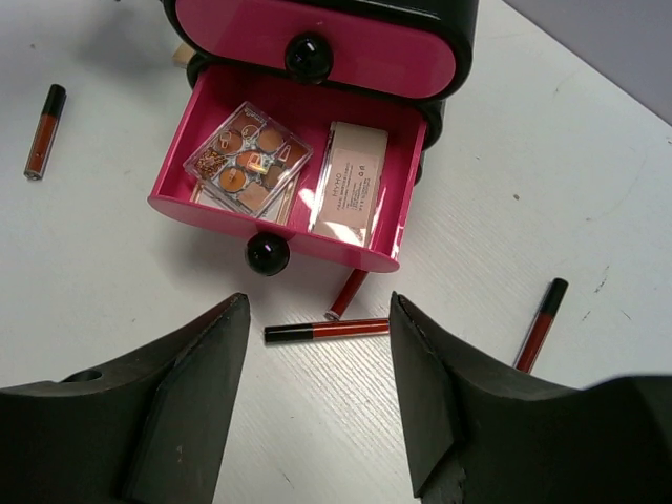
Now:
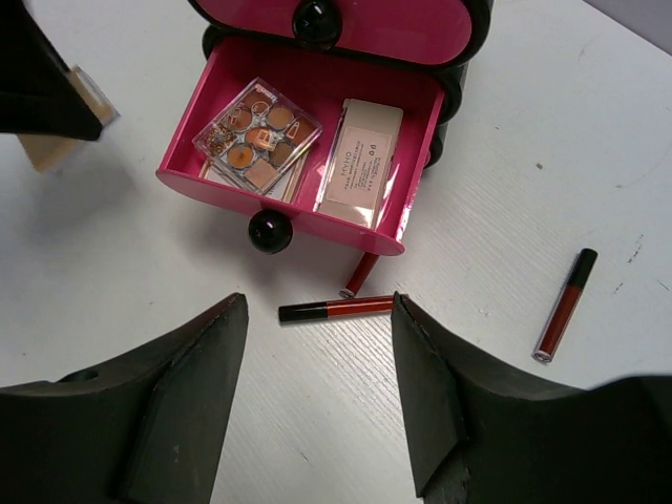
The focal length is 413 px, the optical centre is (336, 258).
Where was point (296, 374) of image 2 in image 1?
[281, 395]
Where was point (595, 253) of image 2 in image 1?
[566, 283]
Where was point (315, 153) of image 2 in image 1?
[305, 175]
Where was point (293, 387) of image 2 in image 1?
[277, 408]
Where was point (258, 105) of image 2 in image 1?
[248, 129]
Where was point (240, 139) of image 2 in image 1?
[231, 162]
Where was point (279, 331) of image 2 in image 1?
[264, 351]
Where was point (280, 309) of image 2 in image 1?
[266, 329]
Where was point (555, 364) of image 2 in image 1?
hidden
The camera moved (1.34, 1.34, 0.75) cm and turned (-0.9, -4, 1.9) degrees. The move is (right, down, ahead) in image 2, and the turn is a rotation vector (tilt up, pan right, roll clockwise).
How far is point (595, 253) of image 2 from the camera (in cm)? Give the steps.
Same point in image 1: (566, 283)
Lens distortion: small
With the camera's turn undone = (566, 283) rotated by (0.9, 4, -1.9) degrees = (606, 269)
Shift in y = 269 - 253 = 16 px
Pixels from centre = 269 - 258 = 11 px
Depth = (focal length × move down - pixels from centre × move ahead) / shift = (413 × 1.34 - 11 × 0.75) / 16 = (553.42 - 8.25) / 16 = 545.17 / 16 = 34.1 cm
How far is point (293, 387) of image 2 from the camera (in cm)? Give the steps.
Same point in image 1: (277, 408)
Lens distortion: small
With the camera's turn undone = (277, 408) rotated by (0.9, 4, -1.9) degrees = (311, 401)
Shift in x = 311 - 293 = 18 px
Pixels from centre = 311 - 336 = -25 px
Depth = (focal length × move right - pixels from centre × move ahead) / shift = (413 × 1.34 - (-25) × 0.75) / 18 = (553.42 - (-18.75)) / 18 = 572.17 / 18 = 31.8 cm
